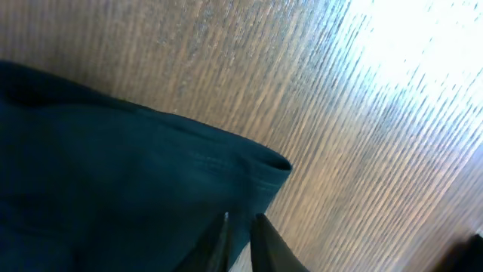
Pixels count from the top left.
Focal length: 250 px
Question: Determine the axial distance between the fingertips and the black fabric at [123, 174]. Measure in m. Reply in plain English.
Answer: Looking down the gripper's axis, the fingertips are behind the black fabric at [123, 174] by 0.022 metres.

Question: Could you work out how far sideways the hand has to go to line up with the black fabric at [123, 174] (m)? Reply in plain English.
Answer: The sideways correction needed to align the end effector with the black fabric at [123, 174] is 0.053 metres to the left.

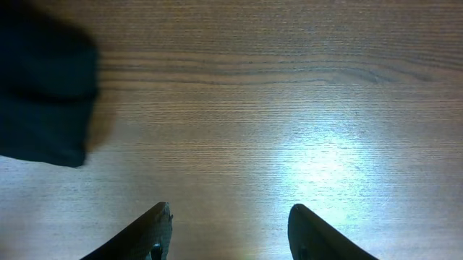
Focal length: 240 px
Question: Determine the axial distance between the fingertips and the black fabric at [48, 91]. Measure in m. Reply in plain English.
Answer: Looking down the gripper's axis, the fingertips are behind the black fabric at [48, 91] by 0.147 metres.

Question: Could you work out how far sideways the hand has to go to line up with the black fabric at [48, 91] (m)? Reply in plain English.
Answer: The sideways correction needed to align the end effector with the black fabric at [48, 91] is 0.176 metres to the left.

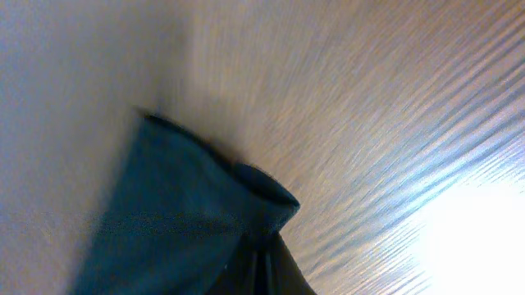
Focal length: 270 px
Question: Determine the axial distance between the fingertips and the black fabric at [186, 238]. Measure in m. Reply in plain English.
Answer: Looking down the gripper's axis, the fingertips are behind the black fabric by 0.047 metres.

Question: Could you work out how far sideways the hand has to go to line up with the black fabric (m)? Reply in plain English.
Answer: The sideways correction needed to align the end effector with the black fabric is 0.043 metres to the left.

